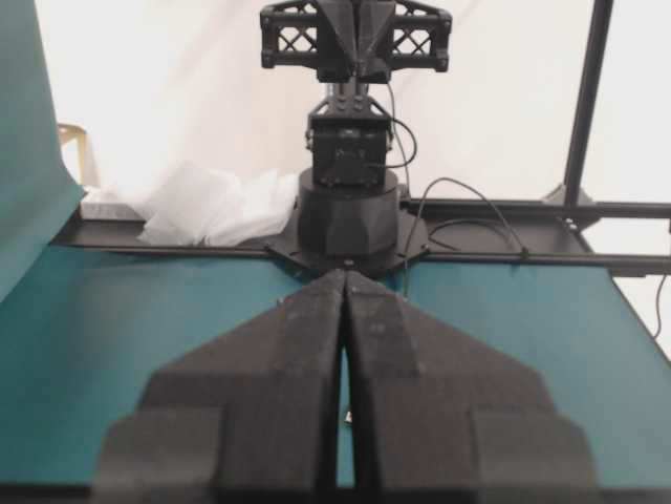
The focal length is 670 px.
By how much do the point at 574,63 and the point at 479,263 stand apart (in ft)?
2.153

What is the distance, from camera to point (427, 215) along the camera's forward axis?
0.962m

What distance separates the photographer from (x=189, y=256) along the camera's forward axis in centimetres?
83.1

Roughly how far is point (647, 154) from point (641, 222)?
37.9 centimetres

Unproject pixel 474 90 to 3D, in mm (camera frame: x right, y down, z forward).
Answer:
(297, -311, 1320)

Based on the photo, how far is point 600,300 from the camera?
74.5 cm

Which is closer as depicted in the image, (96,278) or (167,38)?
(96,278)

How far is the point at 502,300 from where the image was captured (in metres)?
0.745

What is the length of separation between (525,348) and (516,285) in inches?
4.91

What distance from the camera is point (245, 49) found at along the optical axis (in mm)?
1310

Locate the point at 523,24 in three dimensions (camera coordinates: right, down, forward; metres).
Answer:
(0.376, -0.421, 1.256)

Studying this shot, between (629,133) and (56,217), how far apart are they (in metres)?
1.055

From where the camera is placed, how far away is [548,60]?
1281 mm

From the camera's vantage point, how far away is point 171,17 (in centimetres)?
129.8

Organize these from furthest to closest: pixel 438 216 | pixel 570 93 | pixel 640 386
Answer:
pixel 570 93
pixel 438 216
pixel 640 386

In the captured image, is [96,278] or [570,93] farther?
[570,93]

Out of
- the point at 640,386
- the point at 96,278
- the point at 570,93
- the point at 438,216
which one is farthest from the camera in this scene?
the point at 570,93

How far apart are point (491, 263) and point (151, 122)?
33.82 inches

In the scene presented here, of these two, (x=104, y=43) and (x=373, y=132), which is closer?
(x=373, y=132)

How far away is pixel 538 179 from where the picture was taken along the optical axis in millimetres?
1365

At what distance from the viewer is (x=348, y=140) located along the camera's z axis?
2.582 feet

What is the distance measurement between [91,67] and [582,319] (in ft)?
3.600

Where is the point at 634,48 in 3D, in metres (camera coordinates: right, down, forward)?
(0.578, -0.371, 1.236)
